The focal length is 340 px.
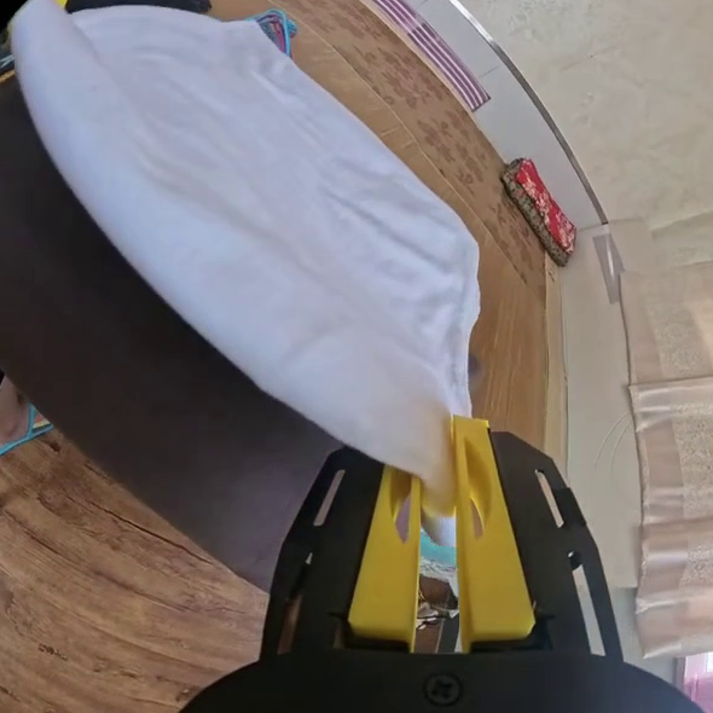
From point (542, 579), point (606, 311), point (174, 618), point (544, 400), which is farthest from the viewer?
point (606, 311)

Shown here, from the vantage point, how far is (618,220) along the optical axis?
1.606 m

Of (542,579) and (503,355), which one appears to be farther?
(503,355)

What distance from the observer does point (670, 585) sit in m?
0.447

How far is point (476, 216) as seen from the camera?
3.487 feet

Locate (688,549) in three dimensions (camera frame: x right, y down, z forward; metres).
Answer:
(0.787, 0.438, 0.452)

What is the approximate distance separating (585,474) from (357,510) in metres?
1.057

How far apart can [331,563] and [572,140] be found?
86.01 inches

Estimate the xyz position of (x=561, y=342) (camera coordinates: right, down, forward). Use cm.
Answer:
(81.6, -8.6, 121.1)

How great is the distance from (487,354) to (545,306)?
650mm

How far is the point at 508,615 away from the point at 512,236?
1.452 metres

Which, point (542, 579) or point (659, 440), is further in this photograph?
point (659, 440)

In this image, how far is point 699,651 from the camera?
289mm

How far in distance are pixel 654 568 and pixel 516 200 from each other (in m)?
1.612

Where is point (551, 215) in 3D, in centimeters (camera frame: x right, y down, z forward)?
(95.9, -78.8, 152.8)

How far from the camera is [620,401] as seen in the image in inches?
34.82

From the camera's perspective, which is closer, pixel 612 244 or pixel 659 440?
pixel 659 440

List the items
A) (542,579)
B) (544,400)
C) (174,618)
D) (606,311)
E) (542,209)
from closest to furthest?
(542,579) → (174,618) → (544,400) → (606,311) → (542,209)

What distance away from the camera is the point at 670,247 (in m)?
1.303

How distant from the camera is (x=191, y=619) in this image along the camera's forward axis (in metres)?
0.630

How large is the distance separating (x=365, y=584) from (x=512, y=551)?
34mm

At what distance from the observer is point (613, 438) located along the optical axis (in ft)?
2.714

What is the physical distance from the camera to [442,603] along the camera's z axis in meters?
1.009
